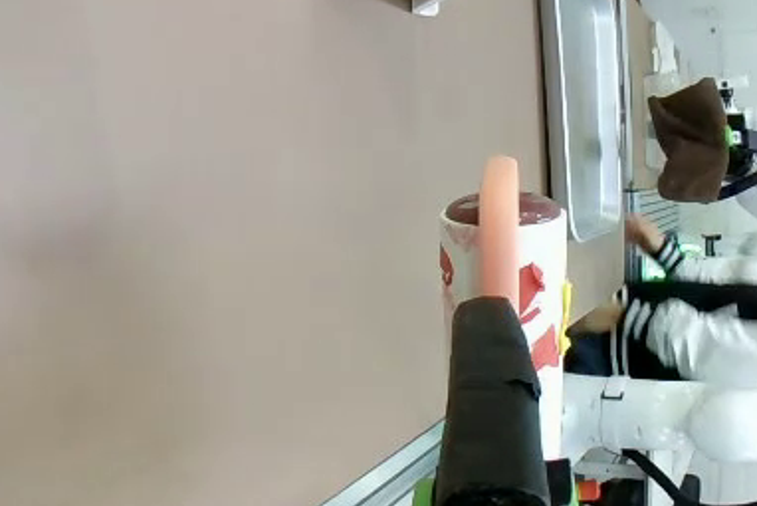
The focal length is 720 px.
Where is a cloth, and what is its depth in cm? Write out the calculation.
Location: (688, 118)
Edges: (685, 90), (698, 201)
Size in pixels = sqrt((698 - 685)^2 + (201 - 90)^2) = 112 px
Physical size ≈ 14.3 cm
Distance from the camera = focal length * physical size / size in pixels = 720 * 14.3 / 112 = 91.9 cm
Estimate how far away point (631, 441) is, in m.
1.060
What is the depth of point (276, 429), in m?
0.405
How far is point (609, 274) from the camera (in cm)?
110.4
